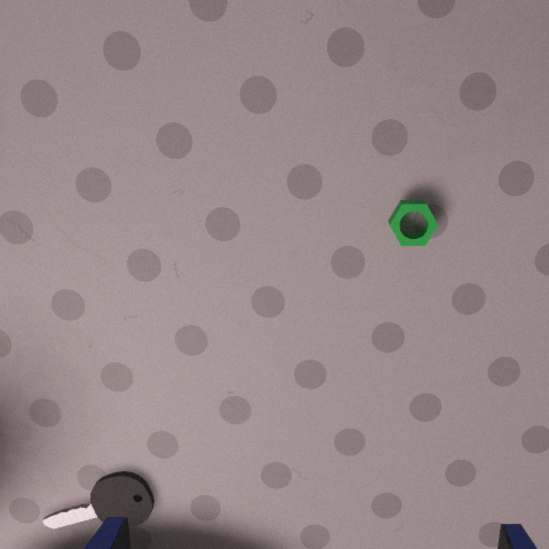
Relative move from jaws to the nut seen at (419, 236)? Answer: 38 mm right; 24 mm up; 136 mm forward
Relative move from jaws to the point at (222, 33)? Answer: 35 mm left; 97 mm up; 146 mm forward
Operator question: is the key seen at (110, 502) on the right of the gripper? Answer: no
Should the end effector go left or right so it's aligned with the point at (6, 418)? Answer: left
